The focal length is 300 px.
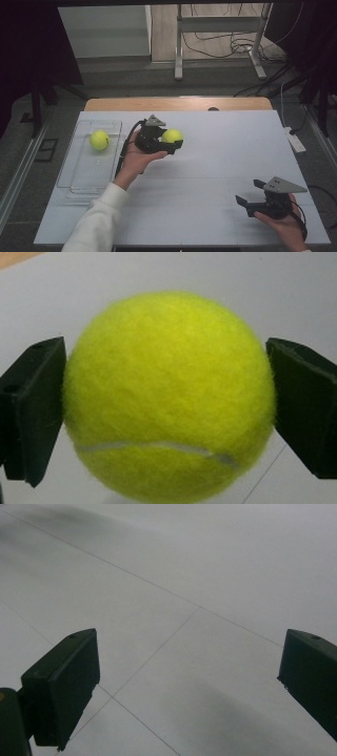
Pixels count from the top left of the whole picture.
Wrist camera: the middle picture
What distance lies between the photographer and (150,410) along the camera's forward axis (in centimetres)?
7.1

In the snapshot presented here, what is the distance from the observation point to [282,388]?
9.9 centimetres

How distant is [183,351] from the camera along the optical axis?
0.239 ft

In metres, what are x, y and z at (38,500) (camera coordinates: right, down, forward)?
(-0.081, 0.077, 0.180)

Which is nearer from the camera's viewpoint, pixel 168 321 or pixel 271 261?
pixel 168 321

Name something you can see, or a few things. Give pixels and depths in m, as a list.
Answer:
- tennis ball (169, 396): 0.071 m

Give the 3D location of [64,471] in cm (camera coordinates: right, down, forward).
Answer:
(-6.9, 6.2, 19.3)

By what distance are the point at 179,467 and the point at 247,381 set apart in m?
0.028

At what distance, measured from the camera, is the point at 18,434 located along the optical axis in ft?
0.237

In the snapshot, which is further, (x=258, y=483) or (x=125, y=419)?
(x=258, y=483)

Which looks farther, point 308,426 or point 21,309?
point 21,309

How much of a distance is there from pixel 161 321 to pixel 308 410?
0.161ft

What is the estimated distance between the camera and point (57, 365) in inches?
3.73

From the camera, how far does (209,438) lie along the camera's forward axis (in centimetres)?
7.4

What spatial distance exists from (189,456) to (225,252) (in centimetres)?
35.8

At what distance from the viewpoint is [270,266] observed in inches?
15.08

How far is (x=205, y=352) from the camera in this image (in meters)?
0.075

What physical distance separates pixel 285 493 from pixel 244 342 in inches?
6.92
